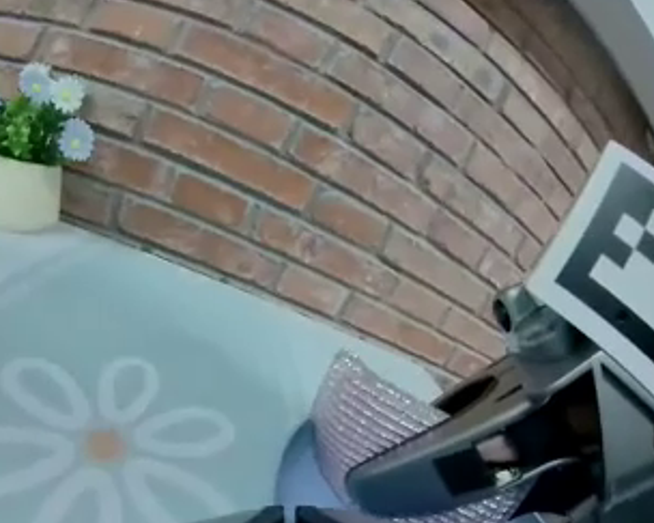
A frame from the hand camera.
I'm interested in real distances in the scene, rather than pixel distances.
1. If I drew a straight line from the point at (420, 496) to the point at (24, 289), how long would it be?
0.307 m
2. If I drew a straight line from the point at (297, 63) to the point at (166, 369), how long would it be?
0.395 m
3. If I drew a straight line from the point at (125, 364) to the point at (205, 173), how long would it be?
0.291 m
4. Check whether the distance from the camera to the point at (166, 369) exceeds 0.4 m.
no
5. For this image, determine the depth of the point at (205, 173).
0.411 m
6. So how far away from us is the point at (420, 496) in this picture?
0.114 m
